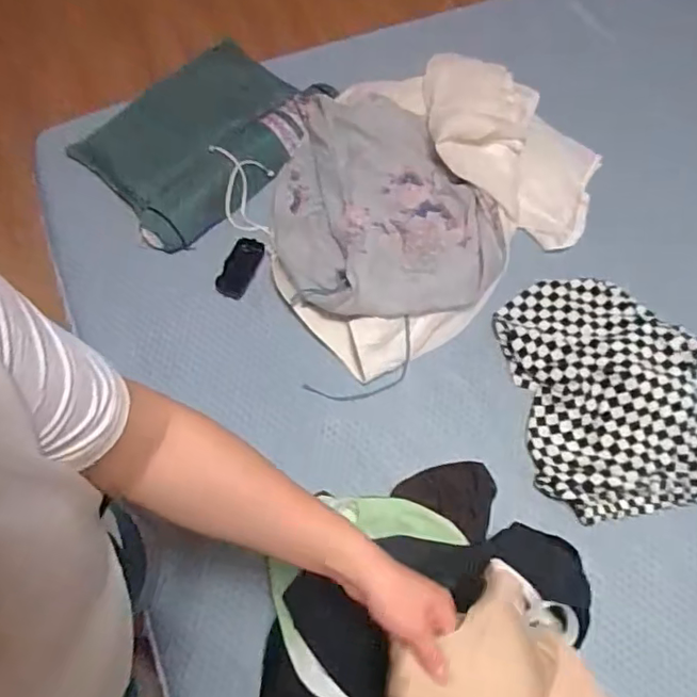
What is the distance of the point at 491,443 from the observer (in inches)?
36.99

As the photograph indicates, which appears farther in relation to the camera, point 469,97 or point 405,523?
point 469,97

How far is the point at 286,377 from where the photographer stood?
3.277ft

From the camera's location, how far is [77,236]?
42.39 inches

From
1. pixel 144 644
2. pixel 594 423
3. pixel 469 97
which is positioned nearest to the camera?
pixel 144 644

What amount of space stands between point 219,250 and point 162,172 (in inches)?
7.16

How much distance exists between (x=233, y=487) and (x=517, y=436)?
58.7cm

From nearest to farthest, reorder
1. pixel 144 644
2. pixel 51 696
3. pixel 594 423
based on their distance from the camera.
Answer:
pixel 51 696 → pixel 144 644 → pixel 594 423

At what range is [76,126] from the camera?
1.143 m

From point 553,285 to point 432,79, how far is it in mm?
419

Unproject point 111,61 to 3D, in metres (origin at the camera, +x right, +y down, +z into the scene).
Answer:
(-0.561, -0.679, 1.448)

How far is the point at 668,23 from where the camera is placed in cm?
138.0

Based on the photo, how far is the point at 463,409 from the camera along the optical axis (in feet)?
3.167

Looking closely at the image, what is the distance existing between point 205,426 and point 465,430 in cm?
56.8

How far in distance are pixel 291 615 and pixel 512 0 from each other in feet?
4.496

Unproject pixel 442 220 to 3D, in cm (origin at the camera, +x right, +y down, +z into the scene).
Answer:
(15.9, -21.6, 102.9)

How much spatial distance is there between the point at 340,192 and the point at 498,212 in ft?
0.866

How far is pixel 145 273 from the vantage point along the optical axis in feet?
3.494

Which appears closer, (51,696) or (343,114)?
(51,696)

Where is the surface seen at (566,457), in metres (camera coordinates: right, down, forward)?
(0.327, 0.164, 0.919)

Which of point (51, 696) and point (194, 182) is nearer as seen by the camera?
point (51, 696)

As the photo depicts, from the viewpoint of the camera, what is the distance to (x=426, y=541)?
2.744 feet

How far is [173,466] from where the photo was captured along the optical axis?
0.457 metres
